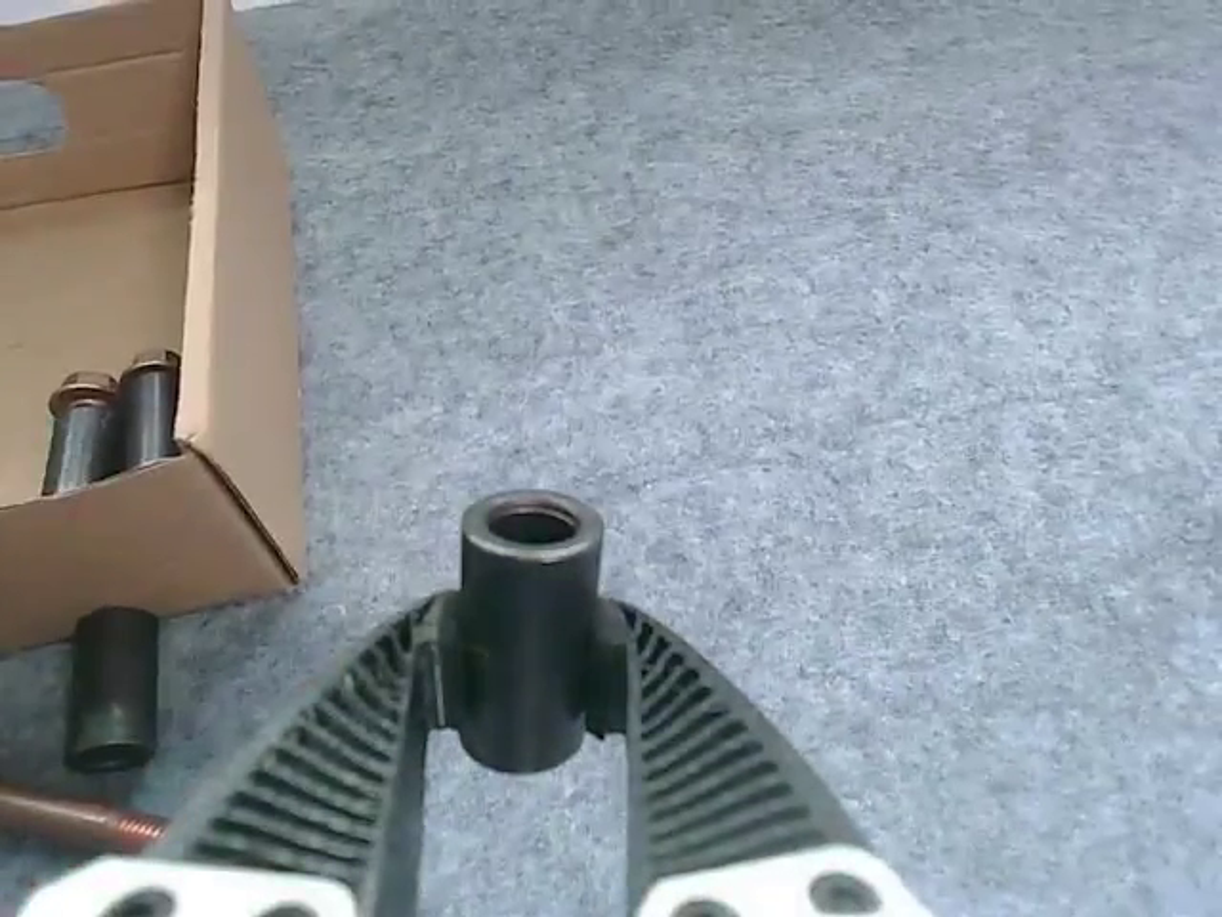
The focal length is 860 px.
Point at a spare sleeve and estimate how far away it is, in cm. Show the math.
Pixel: (113, 690)
Edges: (110, 771), (115, 609)
Span in the image = sqrt((115 - 110)^2 + (771 - 609)^2) = 162 px
True span ≈ 3.6 cm
Depth = focal length * true span / span in the image = 860 * 3.6 / 162 = 19.1 cm
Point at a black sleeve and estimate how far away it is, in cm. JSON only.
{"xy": [526, 633], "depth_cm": 11.0}
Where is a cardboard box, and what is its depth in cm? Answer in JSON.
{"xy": [239, 344], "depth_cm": 21.3}
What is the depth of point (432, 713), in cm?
11.2
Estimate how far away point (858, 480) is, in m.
0.242
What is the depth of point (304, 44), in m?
0.387
